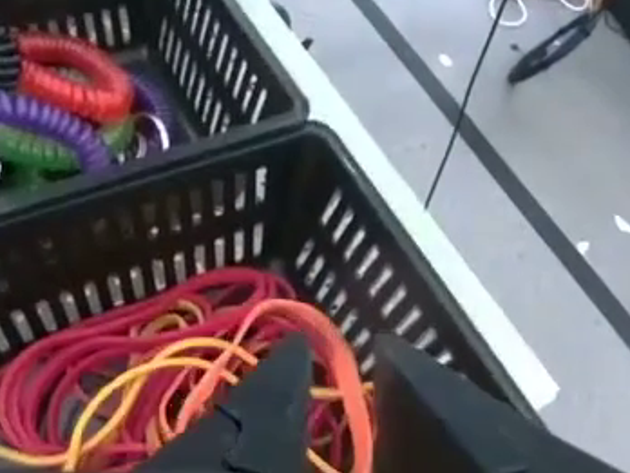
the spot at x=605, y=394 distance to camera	135.5 cm
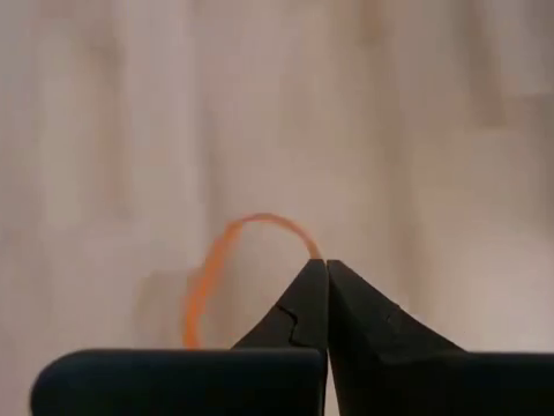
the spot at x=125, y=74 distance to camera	23.5 cm
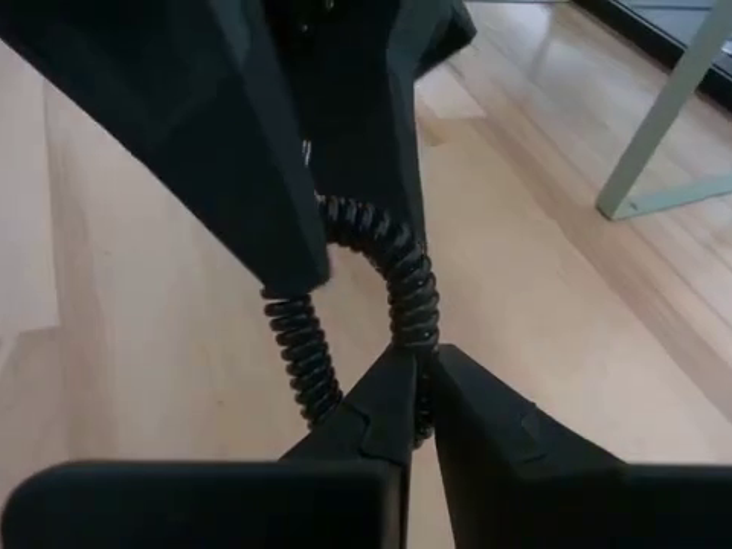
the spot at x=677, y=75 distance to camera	23.7 cm
